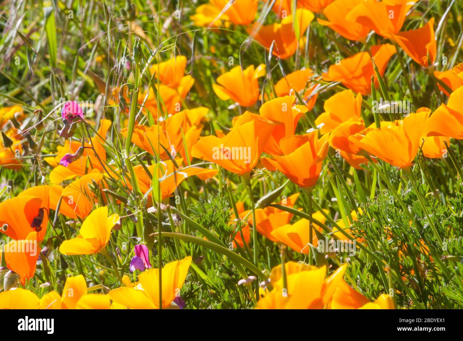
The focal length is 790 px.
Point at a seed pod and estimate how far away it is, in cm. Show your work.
Position in the image: (270, 197)
Edges: (256, 208), (289, 181)
Apparent span = sqrt((289 - 256)**2 + (208 - 181)**2) = 43 px
Real span ~ 3.3 cm
Depth = focal length * real span / apparent span = 790 * 3.3 / 43 = 60.6 cm
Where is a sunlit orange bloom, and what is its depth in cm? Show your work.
Position in the image: (301, 291)
Edges: (258, 305), (342, 276)
Apparent span = sqrt((342 - 258)**2 + (305 - 276)**2) = 89 px
Real span ~ 5.1 cm
Depth = focal length * real span / apparent span = 790 * 5.1 / 89 = 45.3 cm
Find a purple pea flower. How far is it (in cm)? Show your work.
Position in the image: (72, 157)
Edges: (60, 164), (87, 147)
Apparent span = sqrt((87 - 60)**2 + (164 - 147)**2) = 32 px
Real span ~ 2.5 cm
Depth = focal length * real span / apparent span = 790 * 2.5 / 32 = 61.7 cm
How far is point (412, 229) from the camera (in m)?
0.573
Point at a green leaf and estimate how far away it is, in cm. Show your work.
Position in the image: (217, 249)
Edges: (155, 233), (268, 277)
Apparent span = sqrt((268 - 155)**2 + (277 - 233)**2) = 121 px
Real span ~ 8.2 cm
Depth = focal length * real span / apparent span = 790 * 8.2 / 121 = 53.5 cm
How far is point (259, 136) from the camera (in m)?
0.558
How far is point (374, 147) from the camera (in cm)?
54.7
